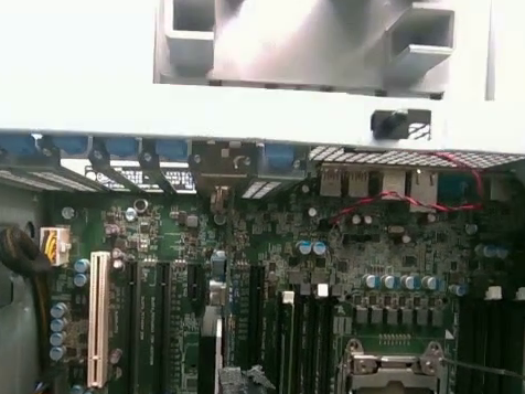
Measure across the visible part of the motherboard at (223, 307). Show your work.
Physical span ≈ 27.1 cm
Edge pixels: (53, 306), (459, 310)
Span in the image = √((459 − 53)² + (310 − 306)²) = 406 px
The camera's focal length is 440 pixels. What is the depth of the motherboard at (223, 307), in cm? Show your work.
Depth = focal length × physical span ÷ span in the image = 440 × 27.1 ÷ 406 = 29.4 cm
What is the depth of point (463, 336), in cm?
29.4
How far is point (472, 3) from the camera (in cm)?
31.1
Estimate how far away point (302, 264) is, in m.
0.290
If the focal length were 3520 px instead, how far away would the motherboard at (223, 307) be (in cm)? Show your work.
Depth = focal length × physical span ÷ span in the image = 3520 × 27.1 ÷ 406 = 235.0 cm
